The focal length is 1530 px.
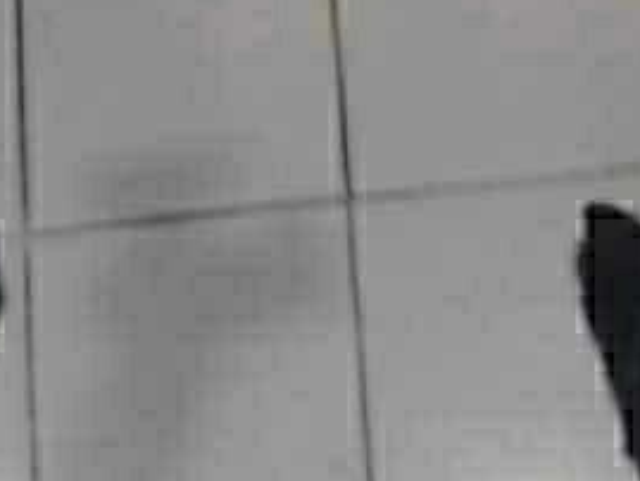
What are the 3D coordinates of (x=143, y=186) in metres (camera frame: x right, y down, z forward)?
(-0.145, -0.044, 1.268)

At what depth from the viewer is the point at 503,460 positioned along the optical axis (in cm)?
117.1

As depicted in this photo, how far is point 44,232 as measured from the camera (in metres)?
1.28

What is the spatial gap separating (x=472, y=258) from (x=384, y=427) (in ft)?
0.48

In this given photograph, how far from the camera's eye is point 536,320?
117.7 cm

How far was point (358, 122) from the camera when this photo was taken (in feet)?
4.03

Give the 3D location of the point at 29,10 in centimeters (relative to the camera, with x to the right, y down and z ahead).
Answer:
(-24.9, -19.8, 131.3)

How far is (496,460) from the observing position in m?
1.17

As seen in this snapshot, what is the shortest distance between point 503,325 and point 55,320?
36.9 centimetres

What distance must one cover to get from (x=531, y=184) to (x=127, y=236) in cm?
33.3

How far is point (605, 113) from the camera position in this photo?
1184 millimetres

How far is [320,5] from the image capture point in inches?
49.17

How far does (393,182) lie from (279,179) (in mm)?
94

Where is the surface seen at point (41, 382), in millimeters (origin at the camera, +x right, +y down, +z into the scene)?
(-228, 116, 1271)

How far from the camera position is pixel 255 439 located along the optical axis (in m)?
1.22

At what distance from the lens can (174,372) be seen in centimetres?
124.3

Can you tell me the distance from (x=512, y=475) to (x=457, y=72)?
12.46 inches

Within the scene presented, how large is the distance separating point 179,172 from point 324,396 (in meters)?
0.22
